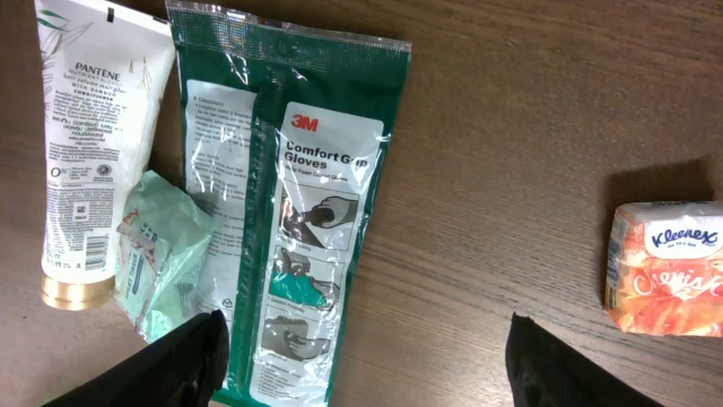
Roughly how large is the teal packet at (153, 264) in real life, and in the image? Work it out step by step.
Actual size: about 9.6 cm
Endpoints: (134, 323), (179, 190)
Size in the image = sqrt((179 - 134)^2 + (323 - 190)^2) = 140 px
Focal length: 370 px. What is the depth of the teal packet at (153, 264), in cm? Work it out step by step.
Depth = focal length * actual size / size in the image = 370 * 9.6 / 140 = 25.4 cm
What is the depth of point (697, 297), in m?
0.202
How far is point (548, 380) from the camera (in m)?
0.072
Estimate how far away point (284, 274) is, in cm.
25.4
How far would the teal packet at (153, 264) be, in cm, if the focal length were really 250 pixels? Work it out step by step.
Depth = focal length * actual size / size in the image = 250 * 9.6 / 140 = 17.1 cm
